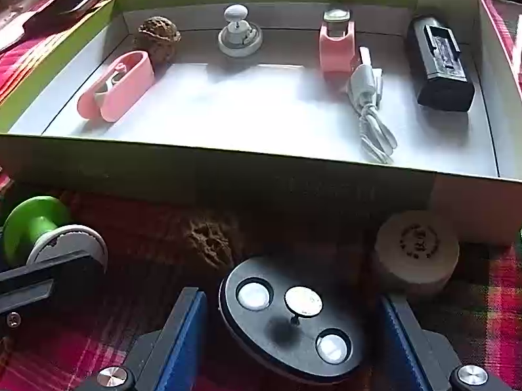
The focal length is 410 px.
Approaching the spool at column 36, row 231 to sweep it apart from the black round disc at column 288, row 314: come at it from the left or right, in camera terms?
right
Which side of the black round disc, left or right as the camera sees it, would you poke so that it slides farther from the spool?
left
